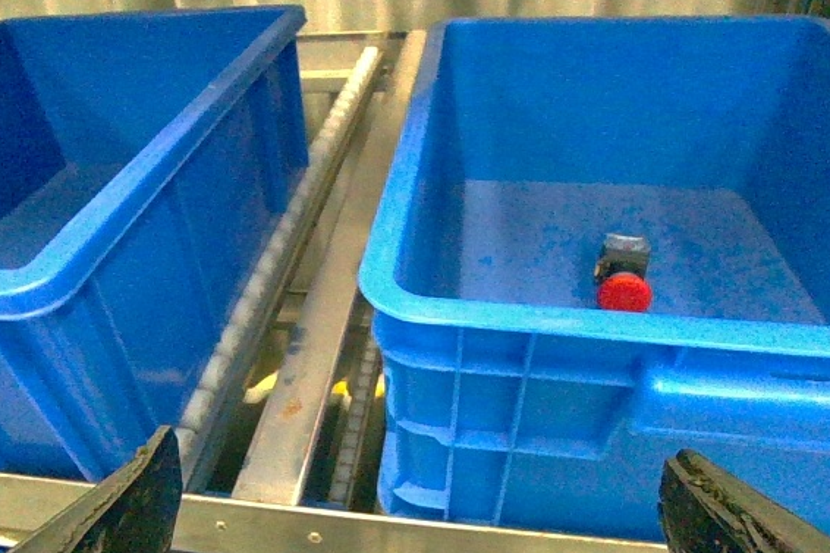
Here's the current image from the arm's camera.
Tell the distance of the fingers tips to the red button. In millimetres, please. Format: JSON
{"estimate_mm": 395}
